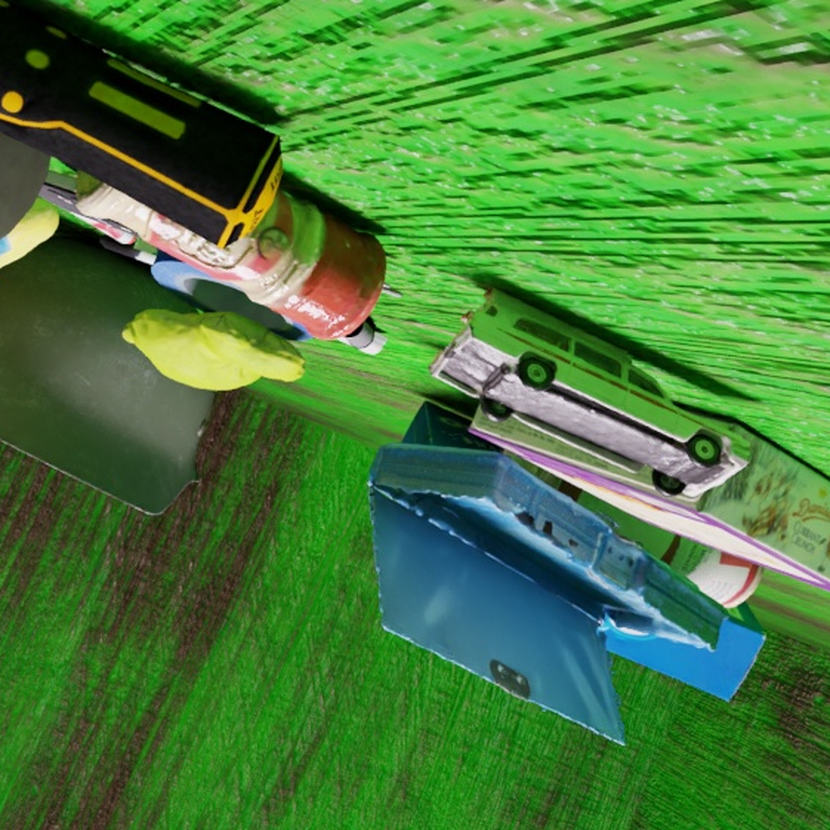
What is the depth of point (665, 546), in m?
0.791
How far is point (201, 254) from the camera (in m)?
0.533
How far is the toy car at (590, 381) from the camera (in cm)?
48.9
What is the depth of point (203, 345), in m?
0.703
